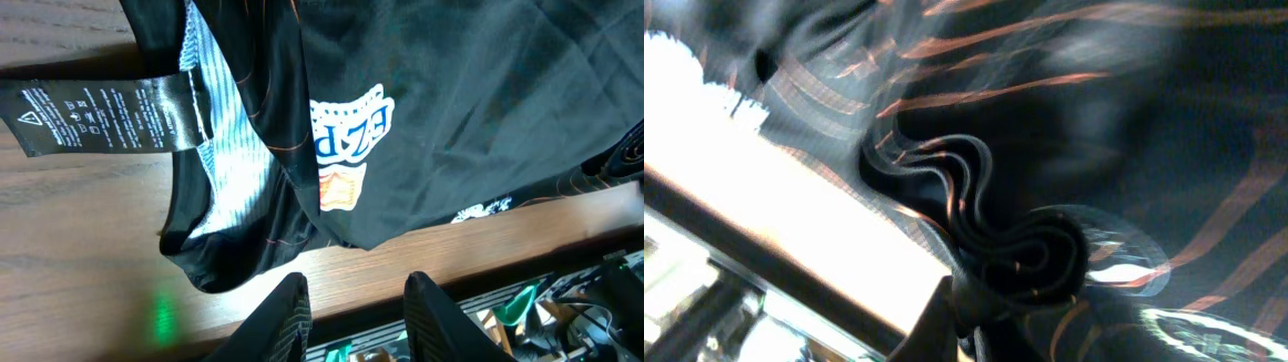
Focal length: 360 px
### Give the lateral move that would center the gripper on the black care label at (105, 113).
7.8 centimetres to the left.

### How far forward is the black care label at (105, 113), measured from the fingertips along where the gripper points?
3.7 centimetres.

